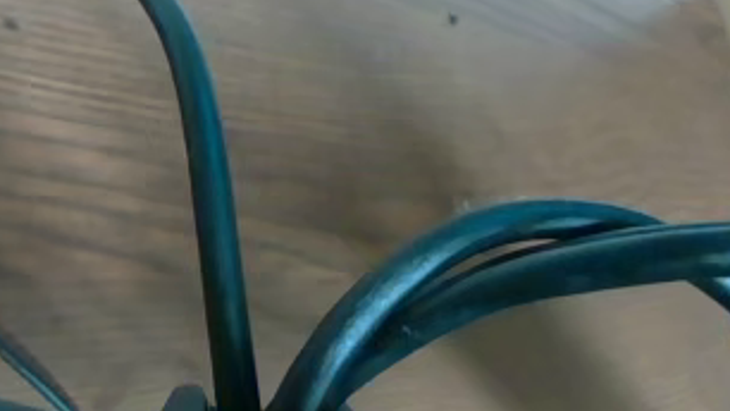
I'm trying to figure out if the surface at (337, 371) or the surface at (390, 63) is closer to the camera. Which?
Answer:
surface at (337, 371)
I'm trying to figure out if the surface at (413, 3) or the surface at (475, 407) is closer to the camera. Which?
Answer:
surface at (475, 407)
I'm trying to figure out if the surface at (490, 44) or the surface at (652, 56) is closer to the camera. Which?
Answer:
surface at (490, 44)
How far into the scene is the surface at (516, 75), counting from the camera? Measure in inches.
Answer:
23.9
In the actual world, the surface at (490, 44) is how far from the surface at (652, 56)? Measure in inches.
Answer:
10.5
